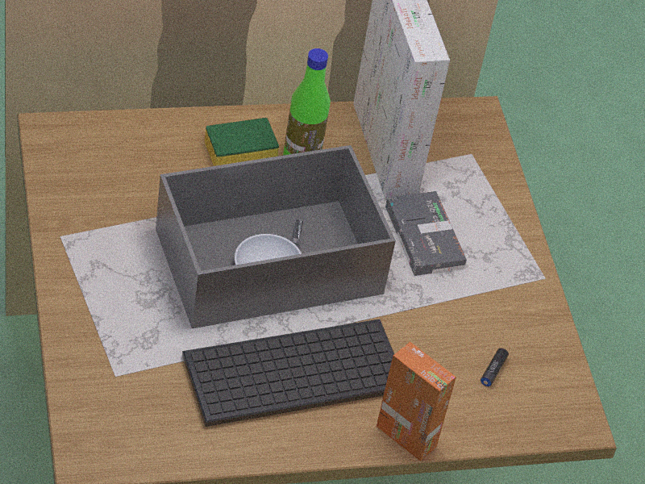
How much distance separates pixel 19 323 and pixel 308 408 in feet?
3.399

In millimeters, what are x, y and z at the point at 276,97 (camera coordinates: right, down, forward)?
(-80, -249, 3271)

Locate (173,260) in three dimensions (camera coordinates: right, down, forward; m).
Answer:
(-0.219, 0.027, 2.807)

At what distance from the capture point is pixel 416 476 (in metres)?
3.445

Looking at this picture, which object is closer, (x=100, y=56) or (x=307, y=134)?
(x=307, y=134)

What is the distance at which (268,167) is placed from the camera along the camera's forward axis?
2859 mm

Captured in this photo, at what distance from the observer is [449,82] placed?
3.319 meters

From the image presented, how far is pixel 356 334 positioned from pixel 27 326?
0.993 meters

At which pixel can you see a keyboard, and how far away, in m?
[289,372], 2.714 m

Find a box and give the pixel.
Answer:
(415,401)

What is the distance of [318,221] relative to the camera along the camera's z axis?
115.66 inches

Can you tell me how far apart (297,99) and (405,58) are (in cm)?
18.9

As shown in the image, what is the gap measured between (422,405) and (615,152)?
1.629m

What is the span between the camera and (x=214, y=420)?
2.647 meters

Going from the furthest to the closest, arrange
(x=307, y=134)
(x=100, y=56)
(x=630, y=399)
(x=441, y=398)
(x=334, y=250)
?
(x=630, y=399) > (x=100, y=56) > (x=307, y=134) > (x=334, y=250) > (x=441, y=398)

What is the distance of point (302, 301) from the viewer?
9.204 ft

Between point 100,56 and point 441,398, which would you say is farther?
point 100,56

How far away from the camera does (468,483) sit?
3449 mm

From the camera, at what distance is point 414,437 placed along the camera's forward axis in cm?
263.8
